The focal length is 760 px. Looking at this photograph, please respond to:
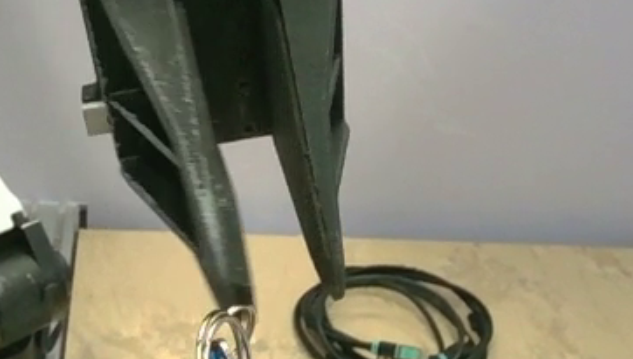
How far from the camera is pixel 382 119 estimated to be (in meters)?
0.816

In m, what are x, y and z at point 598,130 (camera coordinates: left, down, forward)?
(-0.308, -0.053, 0.885)

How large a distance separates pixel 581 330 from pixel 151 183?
64.7 cm

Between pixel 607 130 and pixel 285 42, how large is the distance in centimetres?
78.0

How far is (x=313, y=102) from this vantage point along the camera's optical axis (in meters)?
0.177

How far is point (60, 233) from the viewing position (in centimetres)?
74.6

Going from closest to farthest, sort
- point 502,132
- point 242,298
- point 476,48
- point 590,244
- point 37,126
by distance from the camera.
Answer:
1. point 242,298
2. point 37,126
3. point 476,48
4. point 502,132
5. point 590,244

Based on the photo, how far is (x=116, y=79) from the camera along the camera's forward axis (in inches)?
7.94

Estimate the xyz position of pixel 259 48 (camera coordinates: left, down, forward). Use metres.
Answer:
(0.016, -0.036, 0.211)

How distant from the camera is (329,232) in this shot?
174mm

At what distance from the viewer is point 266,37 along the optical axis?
0.201 meters

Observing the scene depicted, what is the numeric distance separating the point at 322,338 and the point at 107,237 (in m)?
0.262

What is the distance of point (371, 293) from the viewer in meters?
0.758

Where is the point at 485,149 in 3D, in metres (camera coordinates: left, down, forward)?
(-0.181, -0.031, 0.862)

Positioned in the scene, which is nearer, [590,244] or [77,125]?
[77,125]

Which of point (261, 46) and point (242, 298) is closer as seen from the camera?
point (242, 298)

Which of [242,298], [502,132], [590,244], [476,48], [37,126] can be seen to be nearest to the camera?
[242,298]

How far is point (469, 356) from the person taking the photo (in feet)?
2.172

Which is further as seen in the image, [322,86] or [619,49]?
[619,49]

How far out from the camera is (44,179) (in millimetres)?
772

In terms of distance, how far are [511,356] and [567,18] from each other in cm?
34.7

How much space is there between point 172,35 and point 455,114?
2.244 ft

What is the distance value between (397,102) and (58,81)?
346 millimetres
